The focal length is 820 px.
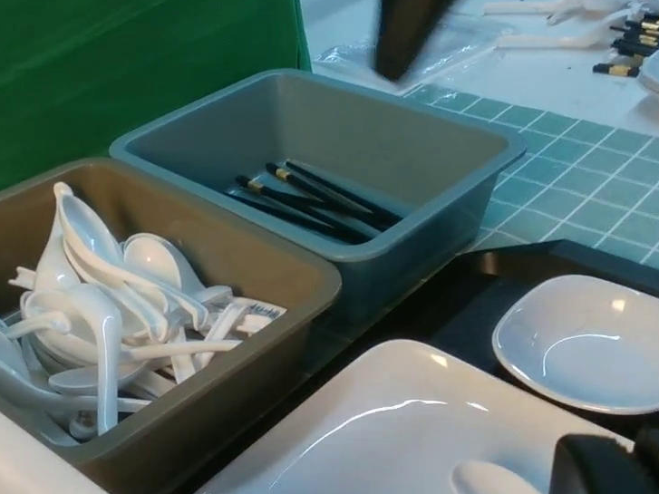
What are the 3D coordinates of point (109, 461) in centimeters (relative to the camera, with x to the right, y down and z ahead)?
(-11.5, 11.3, 42.1)

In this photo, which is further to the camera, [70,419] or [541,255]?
[541,255]

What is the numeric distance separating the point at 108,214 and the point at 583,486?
24.88 inches

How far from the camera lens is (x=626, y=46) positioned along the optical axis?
1.050 metres

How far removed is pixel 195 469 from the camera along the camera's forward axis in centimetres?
50.9

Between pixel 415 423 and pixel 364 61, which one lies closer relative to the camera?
pixel 415 423

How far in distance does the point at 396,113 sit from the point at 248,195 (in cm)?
16.3

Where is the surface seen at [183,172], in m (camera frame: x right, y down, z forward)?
(-0.137, -0.070, 0.769)

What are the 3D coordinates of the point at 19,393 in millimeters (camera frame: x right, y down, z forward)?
(-189, 90, 491)

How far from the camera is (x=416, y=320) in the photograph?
0.635 m

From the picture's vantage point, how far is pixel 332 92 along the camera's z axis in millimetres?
797

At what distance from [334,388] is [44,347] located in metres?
0.194

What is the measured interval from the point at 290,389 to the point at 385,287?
113 millimetres

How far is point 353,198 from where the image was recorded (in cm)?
76.9

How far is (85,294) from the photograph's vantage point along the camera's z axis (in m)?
0.537

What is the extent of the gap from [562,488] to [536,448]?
418 millimetres

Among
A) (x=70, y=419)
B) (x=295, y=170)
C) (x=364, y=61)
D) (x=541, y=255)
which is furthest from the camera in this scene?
(x=364, y=61)

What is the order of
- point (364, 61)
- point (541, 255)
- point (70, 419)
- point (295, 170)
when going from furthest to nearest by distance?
1. point (364, 61)
2. point (295, 170)
3. point (541, 255)
4. point (70, 419)

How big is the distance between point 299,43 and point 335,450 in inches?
21.52

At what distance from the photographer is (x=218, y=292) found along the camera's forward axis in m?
0.576

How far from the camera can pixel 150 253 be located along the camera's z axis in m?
0.603

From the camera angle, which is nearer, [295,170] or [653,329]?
[653,329]

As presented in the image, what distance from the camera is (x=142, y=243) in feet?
1.999
